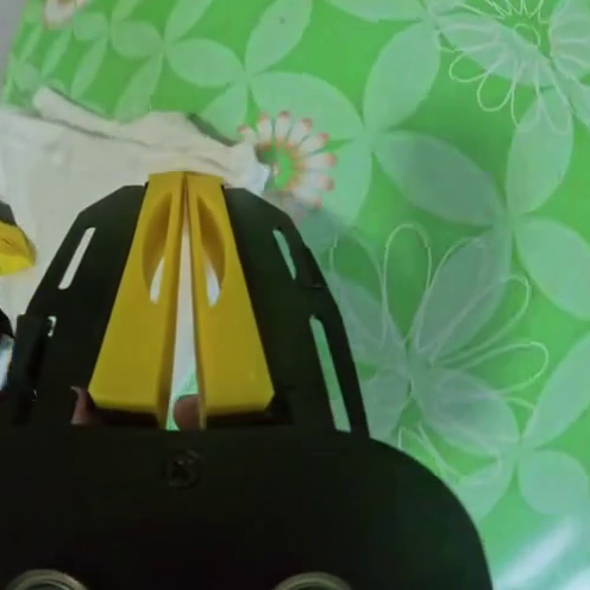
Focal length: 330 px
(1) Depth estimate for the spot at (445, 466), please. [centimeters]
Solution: 14.2 centimeters from the camera.
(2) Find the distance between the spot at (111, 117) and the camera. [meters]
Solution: I'd say 0.177 meters.
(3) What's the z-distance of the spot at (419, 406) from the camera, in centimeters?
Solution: I'd estimate 14.3 centimeters.
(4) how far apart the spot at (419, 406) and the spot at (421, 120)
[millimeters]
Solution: The distance is about 120 millimeters.
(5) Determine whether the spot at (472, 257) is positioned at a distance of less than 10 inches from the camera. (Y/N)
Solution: Y
